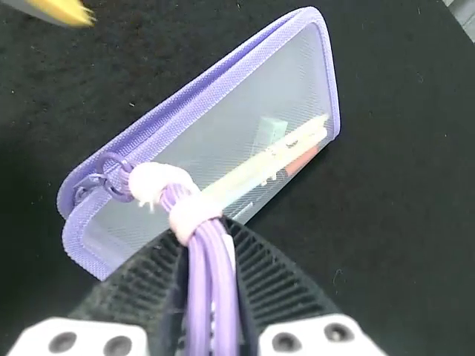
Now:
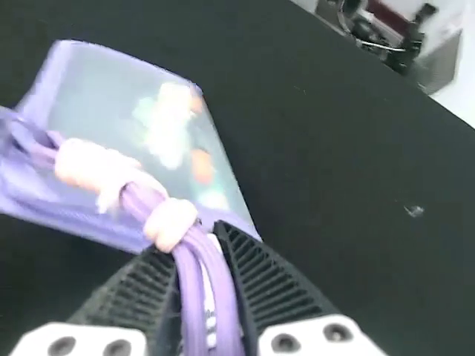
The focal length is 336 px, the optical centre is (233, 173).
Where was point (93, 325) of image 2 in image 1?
on the gripper
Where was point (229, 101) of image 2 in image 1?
[363, 122]
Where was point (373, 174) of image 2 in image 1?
out of view
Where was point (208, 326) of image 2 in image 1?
moved
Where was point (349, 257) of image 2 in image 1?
[426, 327]
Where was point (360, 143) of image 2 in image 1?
out of view
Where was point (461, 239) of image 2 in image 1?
out of view
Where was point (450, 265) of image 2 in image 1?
out of view
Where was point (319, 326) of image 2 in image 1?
on the gripper
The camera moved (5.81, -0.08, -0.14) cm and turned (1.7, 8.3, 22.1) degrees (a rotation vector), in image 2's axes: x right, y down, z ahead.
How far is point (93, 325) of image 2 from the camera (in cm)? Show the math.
Same point in image 1: it moves with the camera, so can't triangulate
Depth: about 8.0 cm
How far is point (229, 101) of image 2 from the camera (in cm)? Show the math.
Same point in image 1: (363, 122)
Lens distortion: small
Corrected for the turn = (363, 122) rotated by (-1.7, -8.3, -22.1) degrees = (285, 100)
Disparity in x = 285 - 229 = 56 px
Pixels from centre = 285 - 233 = 52 px
Depth = (focal length * move right - pixels from centre * move ahead) / disparity = (336 * 5.81 - 52 * (-0.14)) / 56 = (1952.16 - (-7.28)) / 56 = 1959.44 / 56 = 35.0 cm
